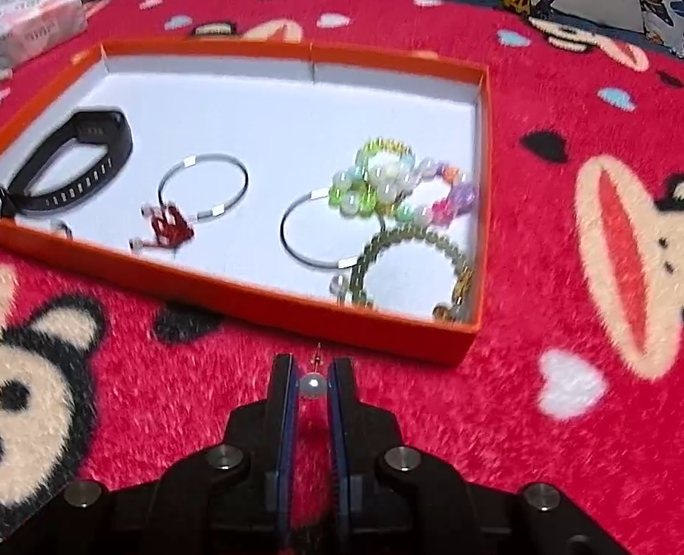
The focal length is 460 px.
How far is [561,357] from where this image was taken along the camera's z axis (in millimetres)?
174

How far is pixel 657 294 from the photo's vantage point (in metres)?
0.19

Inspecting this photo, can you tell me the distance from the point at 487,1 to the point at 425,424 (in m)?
1.53

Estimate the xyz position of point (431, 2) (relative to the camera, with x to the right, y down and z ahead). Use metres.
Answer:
(0.097, -0.279, 0.400)

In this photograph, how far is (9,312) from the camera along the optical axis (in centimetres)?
18.5

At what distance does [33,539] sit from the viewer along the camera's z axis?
52mm

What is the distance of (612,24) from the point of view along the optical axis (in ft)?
4.00

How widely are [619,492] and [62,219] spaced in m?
0.30

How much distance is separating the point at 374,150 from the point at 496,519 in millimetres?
207

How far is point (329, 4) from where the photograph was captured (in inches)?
15.78

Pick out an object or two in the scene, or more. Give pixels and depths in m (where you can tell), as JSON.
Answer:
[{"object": "black band", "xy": [70, 173]}, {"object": "small pearl earring", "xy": [311, 385]}, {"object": "orange tray", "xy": [234, 287], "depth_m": 0.162}]

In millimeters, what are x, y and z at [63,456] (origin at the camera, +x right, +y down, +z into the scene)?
(-107, 73, 145)

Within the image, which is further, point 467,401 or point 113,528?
point 467,401

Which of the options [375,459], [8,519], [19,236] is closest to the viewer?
[375,459]

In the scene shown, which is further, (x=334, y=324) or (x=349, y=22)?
(x=349, y=22)

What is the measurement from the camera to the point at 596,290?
0.635 feet

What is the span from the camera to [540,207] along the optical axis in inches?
8.89

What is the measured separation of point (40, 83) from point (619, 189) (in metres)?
0.49
